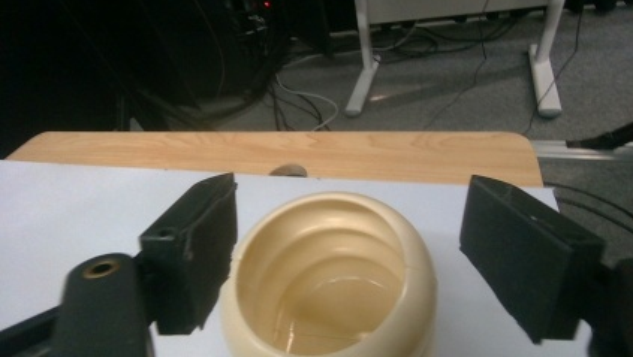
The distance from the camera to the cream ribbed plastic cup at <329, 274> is twenty-two centimetres.
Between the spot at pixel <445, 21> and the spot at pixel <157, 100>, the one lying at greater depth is the spot at pixel <445, 21>.
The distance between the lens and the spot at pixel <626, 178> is ninety-eight centimetres.
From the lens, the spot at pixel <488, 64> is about one hundred forty-eight centimetres away.
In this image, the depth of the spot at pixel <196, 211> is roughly seven centimetres.
